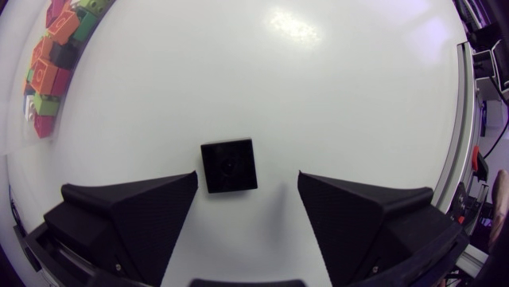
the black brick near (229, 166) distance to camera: 11.0 cm
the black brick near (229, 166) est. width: 3.2 cm
